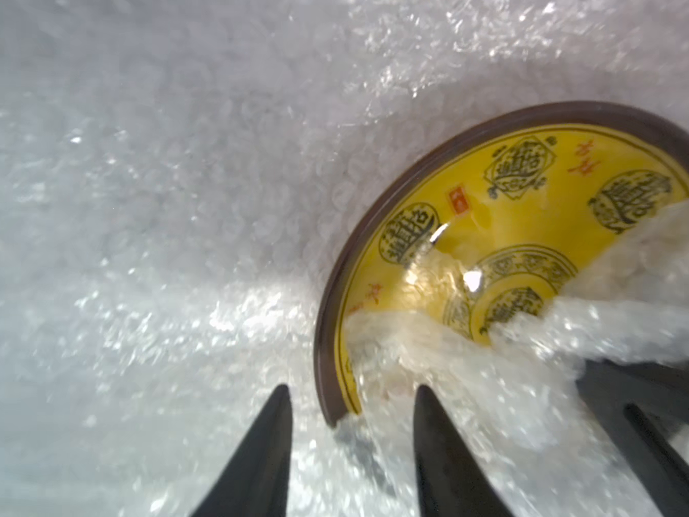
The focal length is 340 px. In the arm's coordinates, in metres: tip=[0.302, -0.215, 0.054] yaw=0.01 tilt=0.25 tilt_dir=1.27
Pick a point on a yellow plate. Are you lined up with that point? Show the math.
Yellow plate: pixel (472, 242)
Spot straight below the gripper: (354, 344)
Offset right in the image: about 0.041 m
Offset up in the image: about 0.033 m
Image right, in the arm's axes = (cos(yaw), sin(yaw)) = (cos(0.01), sin(0.01)) = (1.000, 0.010)
Image up, in the arm's axes = (-sin(yaw), cos(yaw)) = (-0.010, 1.000)
Move = offset right * image right + offset up * image up = 0.041 * (1.000, 0.010) + 0.033 * (-0.010, 1.000) = (0.041, 0.033) m
New position = tip + move = (0.302, -0.215) + (0.041, 0.033) = (0.343, -0.182) m
Length of the move = sqrt(0.041^2 + 0.033^2) = 0.053 m
Lined up (within 0.02 m)? 0.053 >= 0.02, so no
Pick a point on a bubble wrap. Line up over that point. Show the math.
Bubble wrap: pixel (161, 87)
Spot straight below the gripper: (354, 344)
Offset right in the image: about -0.058 m
Offset up in the image: about 0.081 m
Image right, in the arm's axes = (cos(yaw), sin(yaw)) = (cos(0.01), sin(0.01)) = (1.000, 0.010)
Image up, in the arm's axes = (-sin(yaw), cos(yaw)) = (-0.010, 1.000)
Move = offset right * image right + offset up * image up = -0.058 * (1.000, 0.010) + 0.081 * (-0.010, 1.000) = (-0.059, 0.080) m
New position = tip + move = (0.302, -0.215) + (-0.059, 0.080) = (0.243, -0.135) m
Length of the move = sqrt((-0.059)^2 + 0.080^2) = 0.099 m
Lined up before the move (within 0.02 m)? 0.099 >= 0.02, so no
